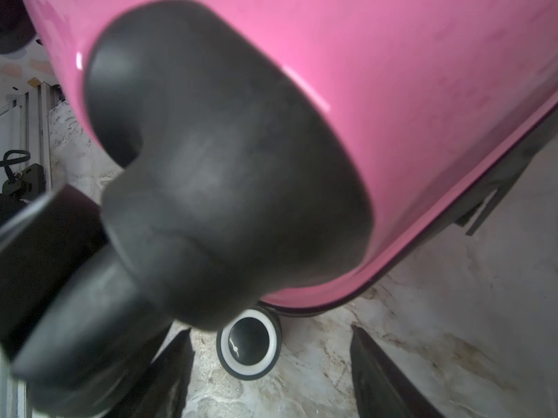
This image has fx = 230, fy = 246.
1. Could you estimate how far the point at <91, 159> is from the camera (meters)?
0.371 m
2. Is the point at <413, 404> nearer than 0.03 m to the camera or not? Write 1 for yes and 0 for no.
0
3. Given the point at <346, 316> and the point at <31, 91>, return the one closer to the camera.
The point at <346, 316>
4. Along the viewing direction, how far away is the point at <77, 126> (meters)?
0.406 m
